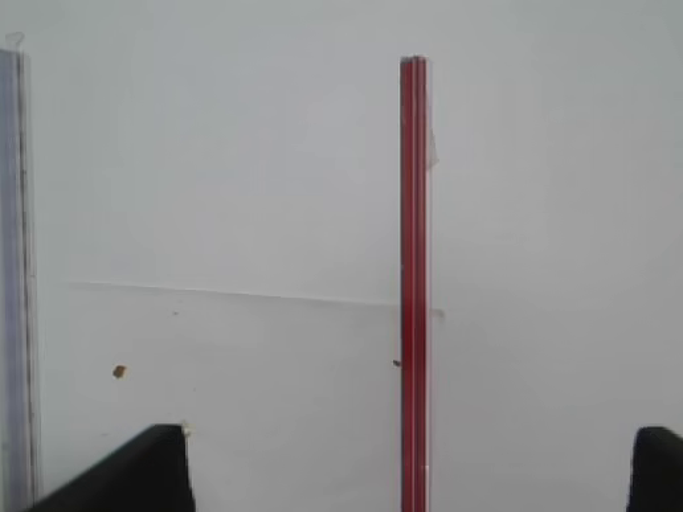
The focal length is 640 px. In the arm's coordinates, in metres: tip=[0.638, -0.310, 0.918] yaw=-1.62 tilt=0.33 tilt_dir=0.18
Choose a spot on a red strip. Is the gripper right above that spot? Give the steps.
Red strip: at (414, 99)
Spot straight below the gripper: (435, 355)
Offset right in the picture ≈ -0.009 m
Offset up in the picture ≈ 0.104 m
Picture right, in the arm's axes = (cos(yaw), sin(yaw)) = (cos(-1.62), sin(-1.62)) = (-0.049, -0.999)
Picture up, in the arm's axes = (-sin(yaw), cos(yaw)) = (0.999, -0.049)
Move = offset right × picture right + offset up × picture up = -0.009 × (-0.049, -0.999) + 0.104 × (0.999, -0.049) = (0.104, 0.004) m
Target = tip + move = (0.638, -0.310) + (0.104, 0.004) = (0.742, -0.306) m
Length of the move = √(0.104² + 0.004²) = 0.104 m
Lined up (within 0.02 m)? 0.104 ≥ 0.02, so no
